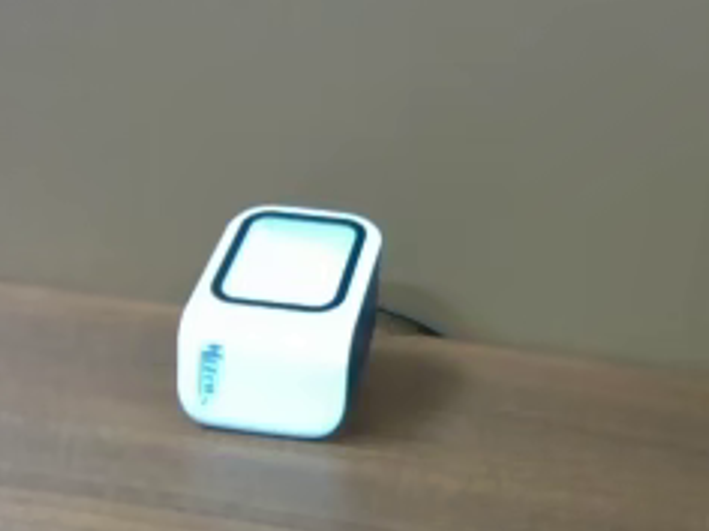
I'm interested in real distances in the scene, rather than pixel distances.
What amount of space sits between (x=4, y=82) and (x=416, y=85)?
0.26 m

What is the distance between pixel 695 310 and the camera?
1.950 feet

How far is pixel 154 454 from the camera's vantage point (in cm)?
49.9

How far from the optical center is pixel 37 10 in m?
0.64

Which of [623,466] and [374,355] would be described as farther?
[374,355]

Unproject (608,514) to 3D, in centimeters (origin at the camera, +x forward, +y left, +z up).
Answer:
(44.9, -12.2, -12.0)

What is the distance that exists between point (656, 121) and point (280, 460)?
0.29 m

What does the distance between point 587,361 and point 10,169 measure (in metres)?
0.40

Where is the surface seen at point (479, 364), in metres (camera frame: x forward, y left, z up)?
(0.605, -0.079, -0.062)

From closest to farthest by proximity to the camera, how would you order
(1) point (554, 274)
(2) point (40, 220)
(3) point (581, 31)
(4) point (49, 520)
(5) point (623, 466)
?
(4) point (49, 520) → (5) point (623, 466) → (3) point (581, 31) → (1) point (554, 274) → (2) point (40, 220)

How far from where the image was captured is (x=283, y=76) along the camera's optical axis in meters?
0.62

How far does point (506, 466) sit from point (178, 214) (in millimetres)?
291

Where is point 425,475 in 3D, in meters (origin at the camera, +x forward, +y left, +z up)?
(0.482, -0.036, -0.105)

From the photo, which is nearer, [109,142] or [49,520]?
[49,520]

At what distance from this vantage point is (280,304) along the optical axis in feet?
1.70

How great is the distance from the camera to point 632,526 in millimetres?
438

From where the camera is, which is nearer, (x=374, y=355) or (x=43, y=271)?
(x=374, y=355)

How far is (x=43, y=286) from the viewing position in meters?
0.71

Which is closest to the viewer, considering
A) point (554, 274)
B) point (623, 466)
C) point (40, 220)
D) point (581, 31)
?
point (623, 466)

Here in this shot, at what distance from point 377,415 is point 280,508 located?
10.3 cm

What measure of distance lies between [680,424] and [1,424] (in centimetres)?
36.5

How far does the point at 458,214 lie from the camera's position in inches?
24.20

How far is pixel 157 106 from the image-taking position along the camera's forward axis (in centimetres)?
64.4
